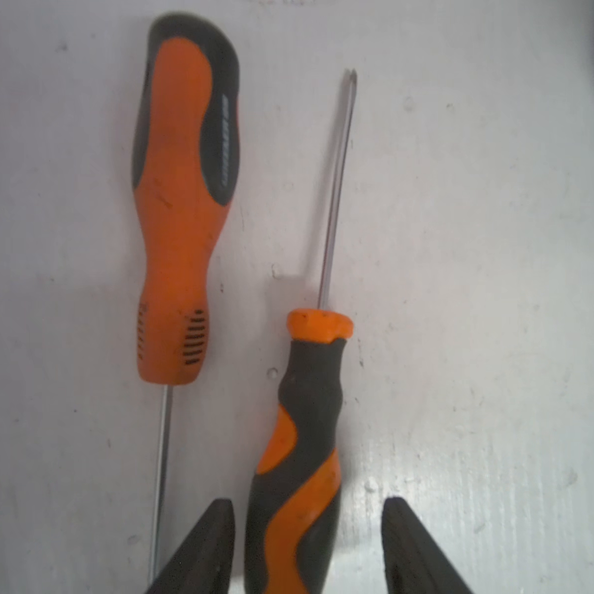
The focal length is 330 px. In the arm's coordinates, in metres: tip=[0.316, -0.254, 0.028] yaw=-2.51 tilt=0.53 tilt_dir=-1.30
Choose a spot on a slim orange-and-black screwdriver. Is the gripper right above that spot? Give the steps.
Slim orange-and-black screwdriver: pixel (302, 452)
Where the gripper would land: (285, 499)
Offset right in the image ≈ 0.004 m
Offset up in the image ≈ 0.013 m
Image right, in the arm's axes = (cos(yaw), sin(yaw)) = (cos(-2.51), sin(-2.51)) = (-0.807, -0.590)
Image up, in the arm's axes = (-sin(yaw), cos(yaw)) = (0.590, -0.807)
Move = offset right × image right + offset up × image up = 0.004 × (-0.807, -0.590) + 0.013 × (0.590, -0.807) = (0.004, -0.013) m
Goal = tip + move = (0.316, -0.254) + (0.004, -0.013) = (0.320, -0.267) m
Distance to move = √(0.004² + (-0.013)²) = 0.014 m
Lined up (within 0.02 m)? 0.014 < 0.02, so yes
